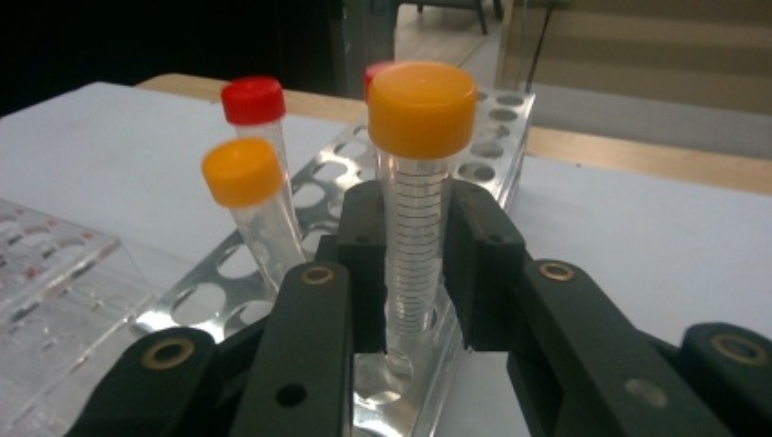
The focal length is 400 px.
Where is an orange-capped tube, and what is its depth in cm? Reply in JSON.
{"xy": [239, 166], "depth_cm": 10.8}
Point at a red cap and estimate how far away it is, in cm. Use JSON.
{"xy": [253, 97], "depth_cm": 13.3}
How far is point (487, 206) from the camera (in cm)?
8.5
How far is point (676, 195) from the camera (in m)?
0.307
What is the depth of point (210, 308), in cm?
14.0
